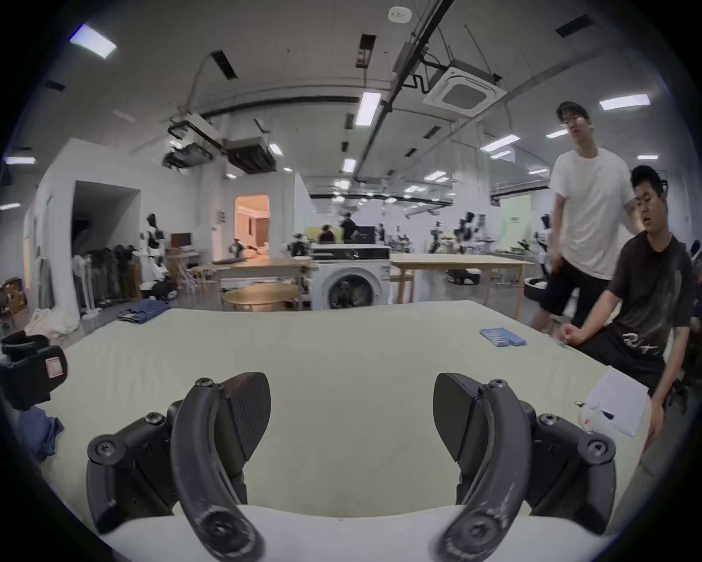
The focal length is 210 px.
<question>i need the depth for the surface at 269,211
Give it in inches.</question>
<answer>Depth: 227.9 in.</answer>
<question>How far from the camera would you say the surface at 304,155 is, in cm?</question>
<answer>Looks like 762.5 cm.</answer>
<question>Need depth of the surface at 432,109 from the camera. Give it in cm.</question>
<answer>The surface at 432,109 sits about 468.6 cm away.</answer>
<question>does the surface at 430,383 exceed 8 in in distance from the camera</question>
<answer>Yes</answer>
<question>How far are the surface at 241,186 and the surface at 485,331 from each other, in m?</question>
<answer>Best guess: 6.983 m.</answer>
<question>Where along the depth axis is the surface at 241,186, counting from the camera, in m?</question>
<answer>It's roughly 5.498 m from the lens.</answer>
